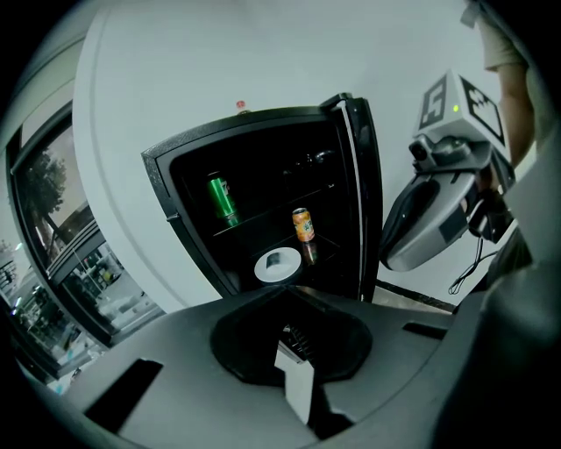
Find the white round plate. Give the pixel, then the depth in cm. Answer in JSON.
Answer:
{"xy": [278, 265], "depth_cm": 38.0}

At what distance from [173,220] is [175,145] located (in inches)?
4.29

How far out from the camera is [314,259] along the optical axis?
431 mm

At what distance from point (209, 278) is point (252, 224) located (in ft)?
0.942

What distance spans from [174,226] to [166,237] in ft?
1.186

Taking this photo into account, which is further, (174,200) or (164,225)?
(164,225)

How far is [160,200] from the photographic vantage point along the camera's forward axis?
0.150m

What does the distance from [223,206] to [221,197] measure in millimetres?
22

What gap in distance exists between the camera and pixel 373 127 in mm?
193

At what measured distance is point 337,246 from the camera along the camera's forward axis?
0.412 metres

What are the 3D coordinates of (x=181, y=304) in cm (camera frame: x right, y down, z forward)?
(-46.5, 37.1, 45.8)

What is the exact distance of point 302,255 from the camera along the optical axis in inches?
18.01

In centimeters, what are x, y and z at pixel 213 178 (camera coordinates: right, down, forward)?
(-16.4, -10.7, 28.3)

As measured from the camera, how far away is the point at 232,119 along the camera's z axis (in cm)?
15.9

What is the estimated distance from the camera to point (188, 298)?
48.1cm

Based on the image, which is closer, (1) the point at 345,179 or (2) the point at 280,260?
(1) the point at 345,179

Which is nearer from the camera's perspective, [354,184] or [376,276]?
[354,184]

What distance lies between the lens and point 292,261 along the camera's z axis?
1.275ft
